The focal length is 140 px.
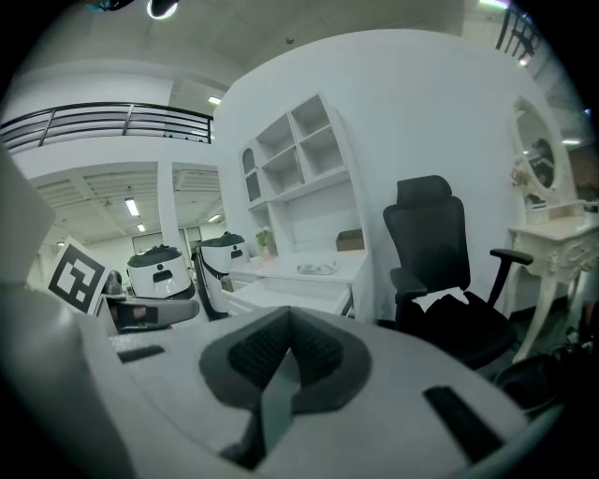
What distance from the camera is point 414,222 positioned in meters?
0.67

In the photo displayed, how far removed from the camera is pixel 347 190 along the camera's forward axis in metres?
1.00

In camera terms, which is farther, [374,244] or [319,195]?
[319,195]

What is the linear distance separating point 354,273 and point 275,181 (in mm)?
1067

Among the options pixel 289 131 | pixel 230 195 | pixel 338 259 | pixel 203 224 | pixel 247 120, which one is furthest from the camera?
pixel 203 224

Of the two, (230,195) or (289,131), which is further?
(230,195)

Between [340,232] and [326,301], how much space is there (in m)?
0.63

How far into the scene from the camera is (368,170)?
875 millimetres

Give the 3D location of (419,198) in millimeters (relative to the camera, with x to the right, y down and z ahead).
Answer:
(718, -233, 646)

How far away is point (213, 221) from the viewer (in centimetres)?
459.3

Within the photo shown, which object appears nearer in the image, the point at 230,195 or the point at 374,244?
the point at 374,244

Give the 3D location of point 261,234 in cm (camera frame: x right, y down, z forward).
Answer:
(-28.5, -3.9, 117.1)

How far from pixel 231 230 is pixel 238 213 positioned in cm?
33.7

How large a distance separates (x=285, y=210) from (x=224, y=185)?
134.1cm

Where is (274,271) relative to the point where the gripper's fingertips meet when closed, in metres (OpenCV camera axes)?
(-0.114, 0.139, 0.703)

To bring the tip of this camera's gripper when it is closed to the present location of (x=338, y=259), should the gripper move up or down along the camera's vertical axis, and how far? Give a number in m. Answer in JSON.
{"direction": "down", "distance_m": 0.062}

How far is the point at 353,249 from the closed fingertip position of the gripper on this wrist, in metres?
0.84

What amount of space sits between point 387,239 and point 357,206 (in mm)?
370

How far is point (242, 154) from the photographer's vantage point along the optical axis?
4.065ft

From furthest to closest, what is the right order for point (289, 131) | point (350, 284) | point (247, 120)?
1. point (247, 120)
2. point (289, 131)
3. point (350, 284)

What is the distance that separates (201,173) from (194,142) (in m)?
0.64

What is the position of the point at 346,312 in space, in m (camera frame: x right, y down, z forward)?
(0.195, 0.278, 0.487)

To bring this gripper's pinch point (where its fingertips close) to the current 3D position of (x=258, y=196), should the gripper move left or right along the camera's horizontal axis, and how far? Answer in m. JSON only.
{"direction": "left", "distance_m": 0.320}

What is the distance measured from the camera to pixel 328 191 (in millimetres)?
1084

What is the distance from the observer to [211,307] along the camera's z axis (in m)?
1.41

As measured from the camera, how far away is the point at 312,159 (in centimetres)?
99.0

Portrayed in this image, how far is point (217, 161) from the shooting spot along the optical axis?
6.615ft
